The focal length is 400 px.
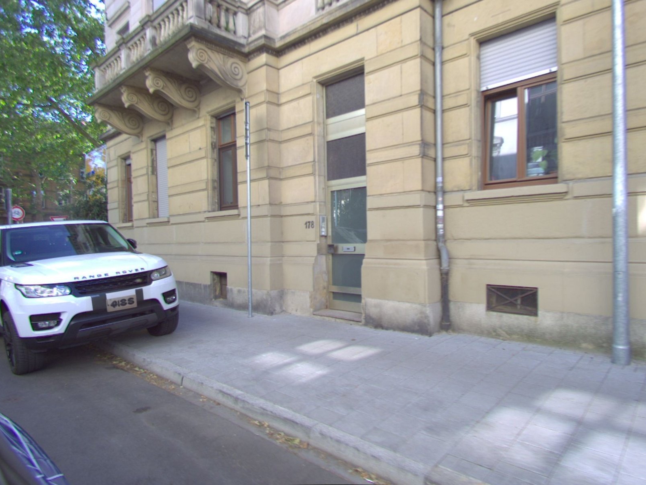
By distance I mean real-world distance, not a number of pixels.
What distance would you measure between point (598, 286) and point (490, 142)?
2.29 metres

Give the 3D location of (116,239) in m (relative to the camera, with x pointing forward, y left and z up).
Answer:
(6.76, 3.38, 0.05)

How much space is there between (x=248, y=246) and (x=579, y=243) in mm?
5474

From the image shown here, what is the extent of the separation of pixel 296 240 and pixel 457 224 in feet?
9.46

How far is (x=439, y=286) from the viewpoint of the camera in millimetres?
5419

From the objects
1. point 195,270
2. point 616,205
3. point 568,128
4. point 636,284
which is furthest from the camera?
point 195,270

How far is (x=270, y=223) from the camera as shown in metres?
7.33

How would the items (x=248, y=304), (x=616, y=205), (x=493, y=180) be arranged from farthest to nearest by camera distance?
1. (x=248, y=304)
2. (x=493, y=180)
3. (x=616, y=205)

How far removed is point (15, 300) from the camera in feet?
15.4

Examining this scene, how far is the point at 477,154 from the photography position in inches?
213

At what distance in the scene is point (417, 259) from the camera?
5.50m

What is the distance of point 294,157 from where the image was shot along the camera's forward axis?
7.25 metres

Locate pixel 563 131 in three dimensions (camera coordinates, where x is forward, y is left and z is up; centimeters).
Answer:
(469, -288, 129)

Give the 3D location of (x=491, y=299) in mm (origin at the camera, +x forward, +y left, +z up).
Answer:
(5168, -2204, -724)

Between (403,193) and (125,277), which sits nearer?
(125,277)

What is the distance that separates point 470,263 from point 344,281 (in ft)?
7.22

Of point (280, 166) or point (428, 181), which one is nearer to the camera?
point (428, 181)

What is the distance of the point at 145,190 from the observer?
10913 mm

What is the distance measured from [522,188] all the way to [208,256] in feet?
20.3

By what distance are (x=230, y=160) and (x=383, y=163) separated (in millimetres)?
4498

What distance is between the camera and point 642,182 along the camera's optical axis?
4.08 meters

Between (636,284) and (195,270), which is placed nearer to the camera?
(636,284)

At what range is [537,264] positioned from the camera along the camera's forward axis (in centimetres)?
479
